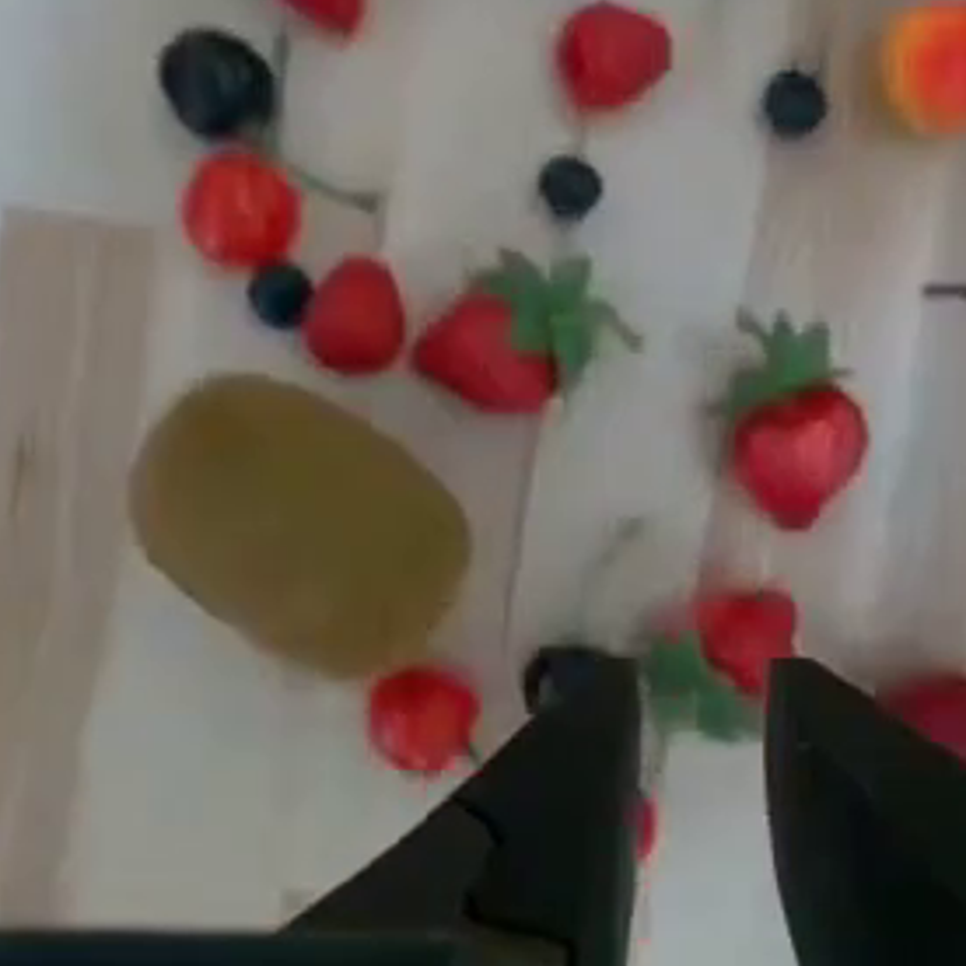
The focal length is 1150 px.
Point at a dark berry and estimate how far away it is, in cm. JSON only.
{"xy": [218, 82], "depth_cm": 25.0}
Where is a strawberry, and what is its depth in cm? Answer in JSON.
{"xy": [792, 414], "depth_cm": 25.3}
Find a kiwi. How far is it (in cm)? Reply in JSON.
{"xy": [302, 526], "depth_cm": 21.8}
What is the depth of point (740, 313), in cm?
27.6
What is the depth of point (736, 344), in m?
0.28
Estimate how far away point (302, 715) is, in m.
0.27
